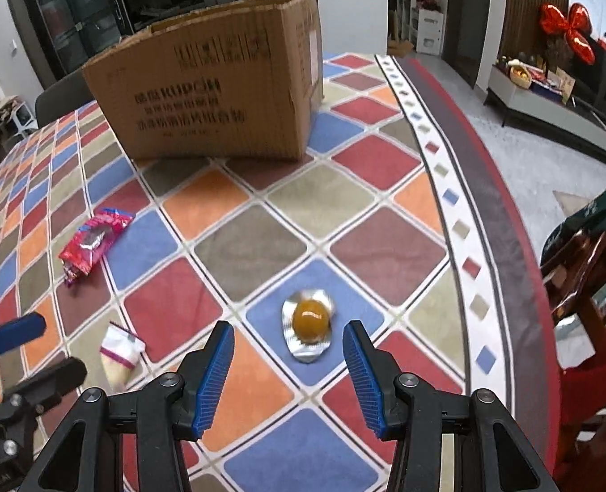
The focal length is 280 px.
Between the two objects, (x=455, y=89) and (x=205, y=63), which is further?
(x=455, y=89)

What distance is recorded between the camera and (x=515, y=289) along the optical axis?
16.8 cm

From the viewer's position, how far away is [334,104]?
32.5 cm

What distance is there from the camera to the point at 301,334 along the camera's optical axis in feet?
0.530

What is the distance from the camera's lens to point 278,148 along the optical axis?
24.8 centimetres

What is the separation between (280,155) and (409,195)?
0.126m

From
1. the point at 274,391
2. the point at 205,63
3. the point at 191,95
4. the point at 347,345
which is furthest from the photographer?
the point at 191,95

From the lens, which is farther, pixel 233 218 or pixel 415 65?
pixel 415 65

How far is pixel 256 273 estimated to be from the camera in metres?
0.196

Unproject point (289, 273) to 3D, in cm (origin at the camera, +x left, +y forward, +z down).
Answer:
(0.9, 19.4, 1.9)

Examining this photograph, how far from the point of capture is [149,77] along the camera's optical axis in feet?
0.621

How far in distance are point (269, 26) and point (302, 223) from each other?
0.509ft

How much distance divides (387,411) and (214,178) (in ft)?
0.821

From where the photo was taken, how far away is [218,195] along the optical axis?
243 millimetres

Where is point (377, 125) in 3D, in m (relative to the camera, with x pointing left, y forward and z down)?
(-0.087, 0.291, -0.140)

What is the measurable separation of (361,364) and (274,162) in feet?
0.712

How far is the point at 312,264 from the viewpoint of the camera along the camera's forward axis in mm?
197
